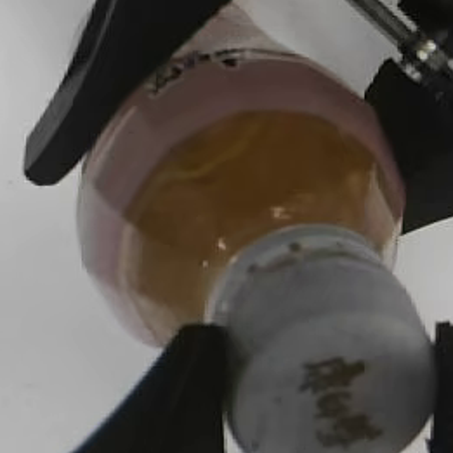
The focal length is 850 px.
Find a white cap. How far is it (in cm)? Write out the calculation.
Location: (334, 379)
Edge pixels: (235, 369), (424, 330)
Span in pixels = √((424 - 235)² + (369 - 330)²) = 193 px
Real span ≈ 2.4 cm
Distance from the camera = focal length · real span / span in pixels = 850 · 2.4 / 193 = 10.6 cm
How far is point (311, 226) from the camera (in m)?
0.13
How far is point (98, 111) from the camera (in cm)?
16.5
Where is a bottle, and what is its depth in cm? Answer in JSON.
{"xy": [242, 196], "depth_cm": 13.5}
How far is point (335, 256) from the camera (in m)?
0.12
